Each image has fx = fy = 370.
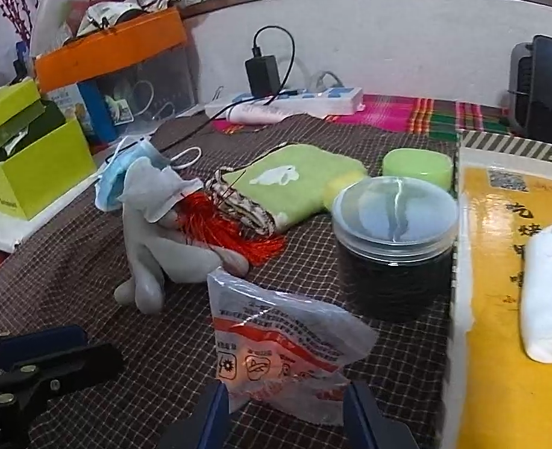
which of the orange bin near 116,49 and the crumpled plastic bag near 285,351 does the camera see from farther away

the orange bin

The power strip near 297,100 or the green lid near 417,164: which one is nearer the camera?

the green lid

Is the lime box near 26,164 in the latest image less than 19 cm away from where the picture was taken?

no

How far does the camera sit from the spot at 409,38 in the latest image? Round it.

53 cm

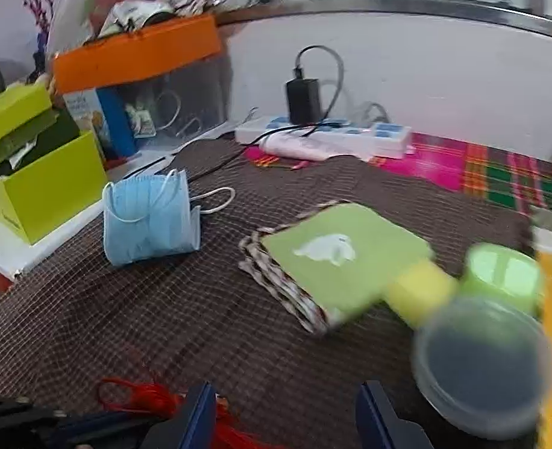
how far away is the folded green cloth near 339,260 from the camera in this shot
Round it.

26 cm

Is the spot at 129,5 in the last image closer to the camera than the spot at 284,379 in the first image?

no

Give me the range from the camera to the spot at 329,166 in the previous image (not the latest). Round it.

32 cm

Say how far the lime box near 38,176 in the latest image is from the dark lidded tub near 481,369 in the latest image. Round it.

49 cm

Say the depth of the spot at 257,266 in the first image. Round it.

26 cm

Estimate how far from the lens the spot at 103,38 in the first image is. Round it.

51 cm

